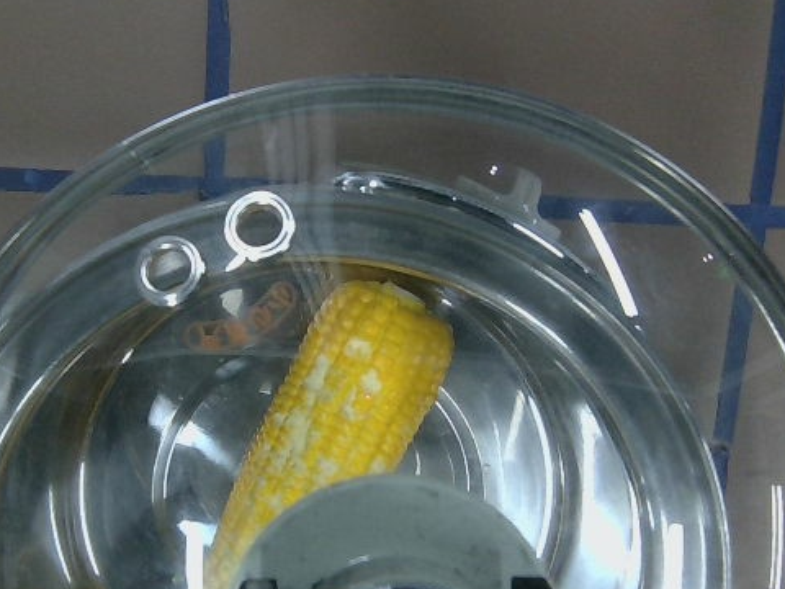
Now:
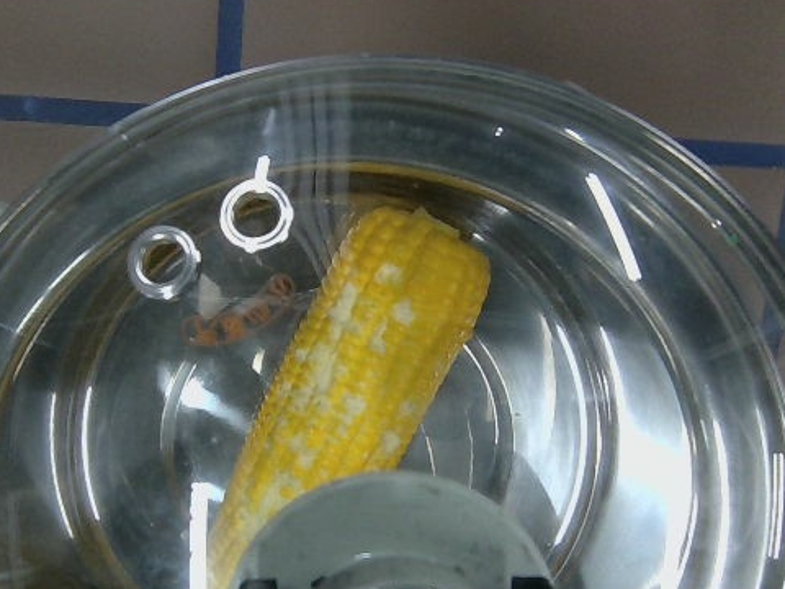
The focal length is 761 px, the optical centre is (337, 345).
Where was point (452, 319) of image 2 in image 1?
[416, 387]
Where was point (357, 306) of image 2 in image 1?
[329, 376]
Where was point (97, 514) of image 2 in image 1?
[93, 559]
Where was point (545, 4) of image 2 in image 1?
[511, 78]
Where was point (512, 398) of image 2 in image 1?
[482, 450]
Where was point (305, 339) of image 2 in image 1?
[282, 404]
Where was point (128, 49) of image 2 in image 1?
[120, 125]
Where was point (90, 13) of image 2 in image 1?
[85, 92]
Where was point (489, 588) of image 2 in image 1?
moved
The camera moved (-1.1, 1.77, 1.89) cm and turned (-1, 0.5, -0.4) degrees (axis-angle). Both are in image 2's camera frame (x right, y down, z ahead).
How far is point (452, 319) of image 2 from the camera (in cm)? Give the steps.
In image 1: (416, 387)
Lens distortion: small
Without the rotation = (416, 387) rotated by (1, -0.5, 0.4) degrees = (409, 374)
Disparity in y = 374 − 319 = 55 px
Pixels from centre = 374 − 345 = 29 px
Depth = (focal length × move down − pixels from centre × move ahead) / disparity = (761 × 1.77 − 29 × 1.89) / 55 = (1346.97 − 54.81) / 55 = 1292.16 / 55 = 23.5 cm
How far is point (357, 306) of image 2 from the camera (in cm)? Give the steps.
In image 1: (329, 376)
Lens distortion: small
Without the rotation = (329, 376) rotated by (1, -0.5, 0.4) degrees = (322, 363)
Disparity in y = 363 − 306 = 57 px
Pixels from centre = 363 − 345 = 18 px
Depth = (focal length × move down − pixels from centre × move ahead) / disparity = (761 × 1.77 − 18 × 1.89) / 57 = (1346.97 − 34.02) / 57 = 1312.95 / 57 = 23.0 cm
